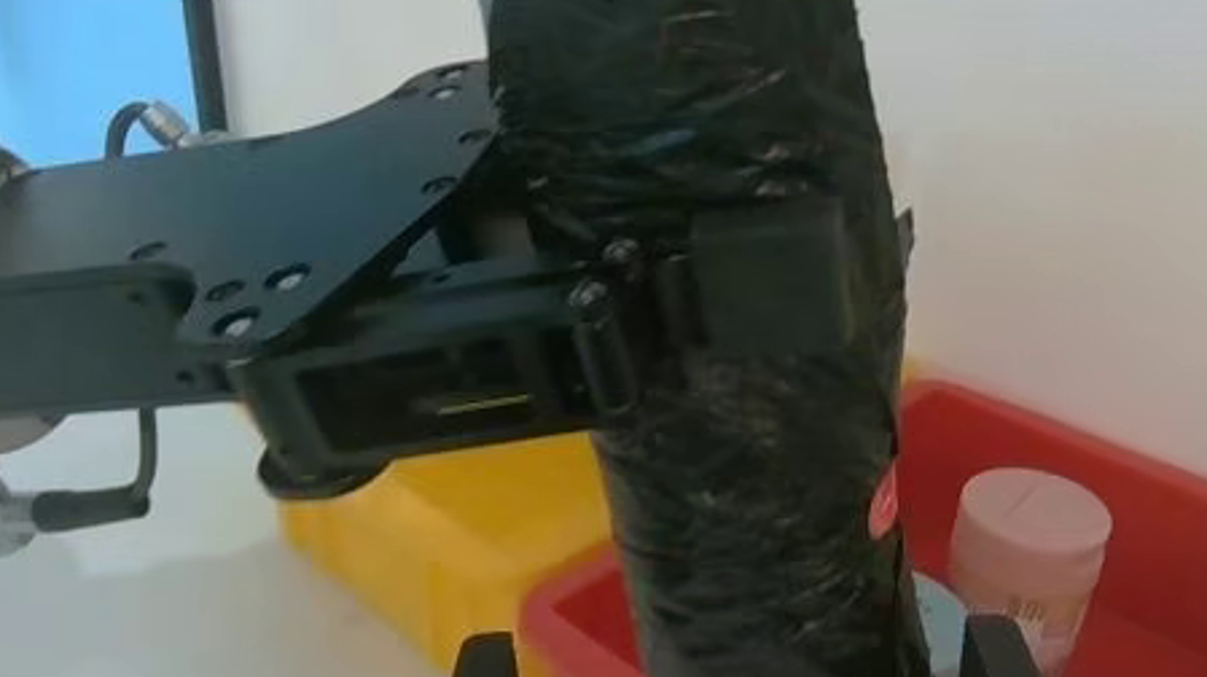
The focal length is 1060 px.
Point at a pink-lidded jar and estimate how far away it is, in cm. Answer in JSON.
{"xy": [1030, 533], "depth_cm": 33.6}
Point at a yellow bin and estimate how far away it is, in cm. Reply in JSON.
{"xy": [444, 541], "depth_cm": 33.6}
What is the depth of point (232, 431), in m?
0.495
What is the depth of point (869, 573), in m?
0.155
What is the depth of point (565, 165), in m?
0.125
